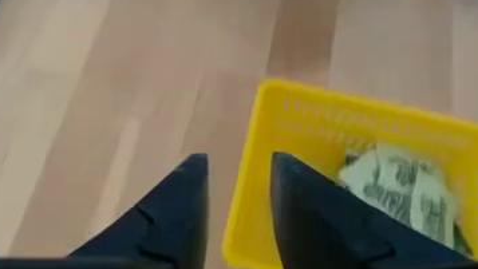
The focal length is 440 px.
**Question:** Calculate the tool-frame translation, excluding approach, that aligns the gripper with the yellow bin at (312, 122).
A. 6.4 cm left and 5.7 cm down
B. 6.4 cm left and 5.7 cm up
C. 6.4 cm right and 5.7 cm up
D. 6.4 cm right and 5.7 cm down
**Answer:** D

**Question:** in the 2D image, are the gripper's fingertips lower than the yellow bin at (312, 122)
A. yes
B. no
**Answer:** A

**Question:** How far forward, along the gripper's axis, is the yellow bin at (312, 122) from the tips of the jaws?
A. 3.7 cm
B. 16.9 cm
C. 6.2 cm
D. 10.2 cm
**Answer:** B

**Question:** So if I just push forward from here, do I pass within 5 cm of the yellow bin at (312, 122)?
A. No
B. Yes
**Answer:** A

